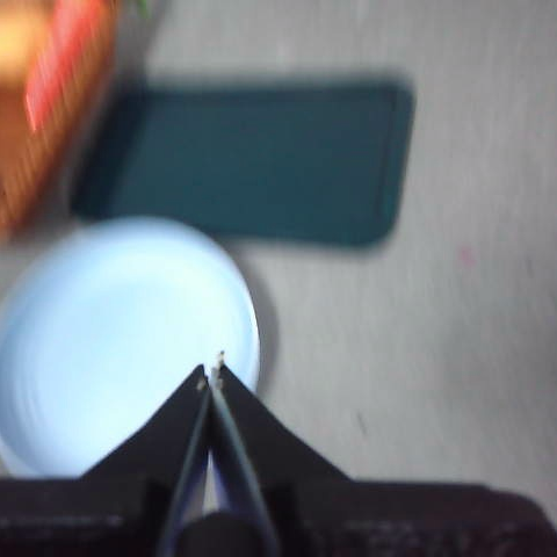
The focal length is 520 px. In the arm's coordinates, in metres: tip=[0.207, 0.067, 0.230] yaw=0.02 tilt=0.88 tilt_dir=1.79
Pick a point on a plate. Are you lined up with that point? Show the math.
Plate: at (138, 301)
Spot straight below the gripper: (295, 496)
Gap right in the image ≈ -0.109 m
Gap up in the image ≈ 0.139 m
Image right, in the arm's axes = (cos(yaw), sin(yaw)) = (cos(0.02), sin(0.02)) = (1.000, 0.020)
Image up, in the arm's axes = (-sin(yaw), cos(yaw)) = (-0.020, 1.000)
Move = gap right · image right + gap up · image up = -0.109 · (1.000, 0.020) + 0.139 · (-0.020, 1.000) = (-0.112, 0.137) m
Goal = tip + move = (0.207, 0.067) + (-0.112, 0.137) = (0.095, 0.204) m
Length of the move = √((-0.112)² + 0.137²) = 0.177 m
Lined up (within 0.02 m)? 0.177 ≥ 0.02, so no
